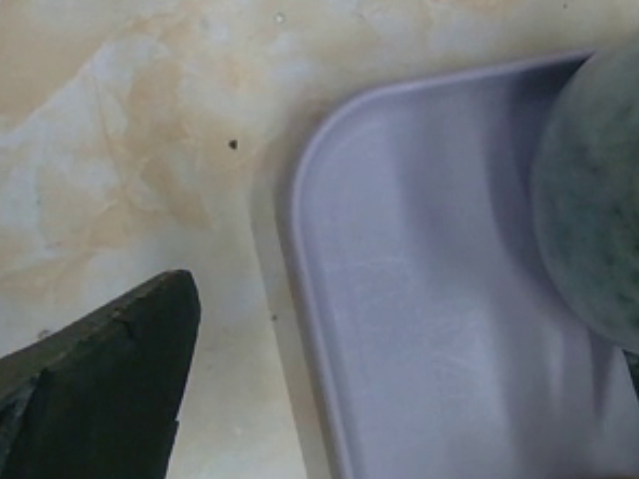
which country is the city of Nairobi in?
Nairobi is in Kenya.
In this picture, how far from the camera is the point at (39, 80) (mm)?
216 mm.
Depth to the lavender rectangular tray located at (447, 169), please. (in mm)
242 mm.
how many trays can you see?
just one
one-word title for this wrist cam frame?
Tabletop
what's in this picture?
A pale purple tray with rounded corners sits on a beige marbled surface, with a rounded grey-green object at the right and a dark gripper-like part at the lower left.
